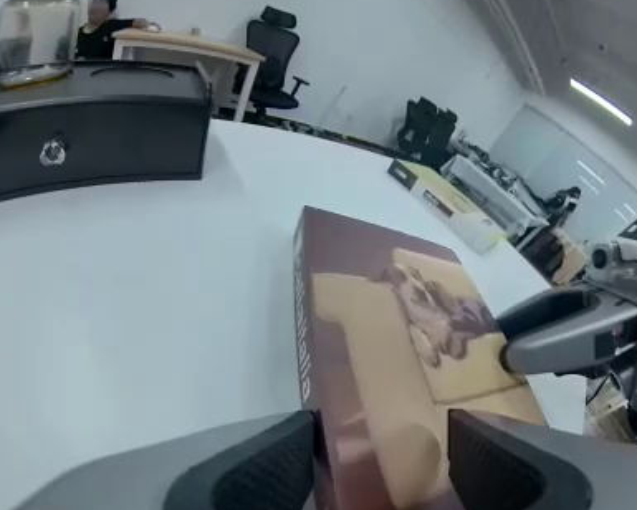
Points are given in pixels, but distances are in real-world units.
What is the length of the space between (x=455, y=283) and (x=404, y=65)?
3.909m

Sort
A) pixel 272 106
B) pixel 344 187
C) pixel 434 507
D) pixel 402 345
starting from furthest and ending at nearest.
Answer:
1. pixel 272 106
2. pixel 344 187
3. pixel 402 345
4. pixel 434 507

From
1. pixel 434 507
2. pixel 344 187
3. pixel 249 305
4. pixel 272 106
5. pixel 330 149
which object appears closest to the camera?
pixel 434 507

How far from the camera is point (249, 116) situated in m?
2.566

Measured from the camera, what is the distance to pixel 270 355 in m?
0.133

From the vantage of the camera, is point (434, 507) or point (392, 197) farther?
point (392, 197)

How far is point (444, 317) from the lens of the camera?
0.149 m

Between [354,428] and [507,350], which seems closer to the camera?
[354,428]

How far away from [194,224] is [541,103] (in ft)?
21.544

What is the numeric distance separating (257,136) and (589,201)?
18.592 feet

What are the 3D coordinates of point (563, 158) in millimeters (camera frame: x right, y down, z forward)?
(4566, -2147, 3312)

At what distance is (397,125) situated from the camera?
364.1 centimetres

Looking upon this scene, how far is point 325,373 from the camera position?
0.101m

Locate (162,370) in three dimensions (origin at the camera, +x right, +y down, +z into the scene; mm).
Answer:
(-78, 52, 109)

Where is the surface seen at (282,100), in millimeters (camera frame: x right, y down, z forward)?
(-371, -1381, 2154)

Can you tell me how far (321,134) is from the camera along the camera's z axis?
299.7 centimetres

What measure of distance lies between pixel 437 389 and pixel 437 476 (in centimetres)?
4.4

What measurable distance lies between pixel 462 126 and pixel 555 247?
2861mm

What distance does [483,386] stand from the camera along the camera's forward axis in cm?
11.4

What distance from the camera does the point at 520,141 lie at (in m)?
4.042

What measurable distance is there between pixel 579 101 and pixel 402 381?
6478 mm

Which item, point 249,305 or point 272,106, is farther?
point 272,106

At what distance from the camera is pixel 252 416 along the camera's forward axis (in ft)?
0.349
